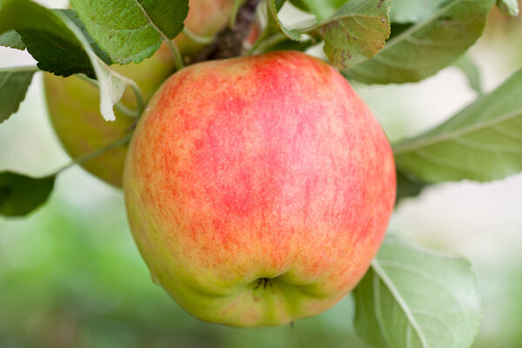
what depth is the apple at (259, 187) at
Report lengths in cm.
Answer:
25.2 centimeters
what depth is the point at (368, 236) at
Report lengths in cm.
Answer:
27.3 centimeters
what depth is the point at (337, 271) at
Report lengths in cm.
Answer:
27.0 centimeters
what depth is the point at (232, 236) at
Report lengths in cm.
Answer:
25.3 centimeters
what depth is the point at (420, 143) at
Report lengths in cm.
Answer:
35.3 centimeters
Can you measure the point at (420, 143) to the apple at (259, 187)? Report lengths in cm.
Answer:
11.9 centimeters
